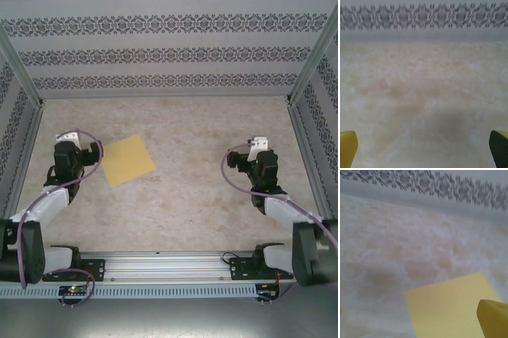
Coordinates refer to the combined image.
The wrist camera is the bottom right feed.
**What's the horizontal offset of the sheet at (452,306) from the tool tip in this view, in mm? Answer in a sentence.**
Centering the tool tip on the sheet at (452,306) calls for a sideways translation of 82 millimetres right.

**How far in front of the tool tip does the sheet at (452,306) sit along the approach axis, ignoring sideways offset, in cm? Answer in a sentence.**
The fingertips would draw level with the sheet at (452,306) after a forward move of 11.9 centimetres.

